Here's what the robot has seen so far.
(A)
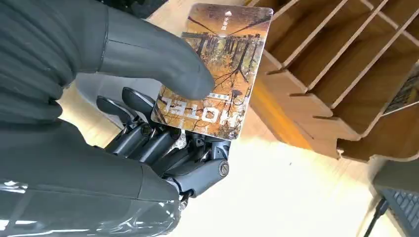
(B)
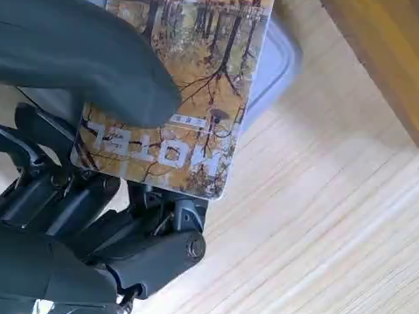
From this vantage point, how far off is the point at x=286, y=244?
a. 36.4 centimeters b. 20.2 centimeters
b.
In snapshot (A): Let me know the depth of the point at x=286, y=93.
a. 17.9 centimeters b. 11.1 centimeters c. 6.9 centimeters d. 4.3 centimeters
a.
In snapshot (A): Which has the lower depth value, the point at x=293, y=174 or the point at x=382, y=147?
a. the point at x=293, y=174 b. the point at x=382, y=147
b.
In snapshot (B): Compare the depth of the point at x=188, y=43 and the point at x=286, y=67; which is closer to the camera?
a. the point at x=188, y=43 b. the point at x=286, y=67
a.
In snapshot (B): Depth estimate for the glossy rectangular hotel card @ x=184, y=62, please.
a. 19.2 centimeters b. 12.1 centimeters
b.
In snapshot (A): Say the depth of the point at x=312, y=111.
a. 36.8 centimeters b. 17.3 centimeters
b.
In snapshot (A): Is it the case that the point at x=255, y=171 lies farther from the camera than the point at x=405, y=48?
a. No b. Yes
b.
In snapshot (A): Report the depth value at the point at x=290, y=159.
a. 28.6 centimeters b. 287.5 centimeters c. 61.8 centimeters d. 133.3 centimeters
a.
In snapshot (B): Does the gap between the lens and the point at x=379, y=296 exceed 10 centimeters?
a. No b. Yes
b.
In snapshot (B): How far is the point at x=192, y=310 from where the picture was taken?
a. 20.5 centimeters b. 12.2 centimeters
a.
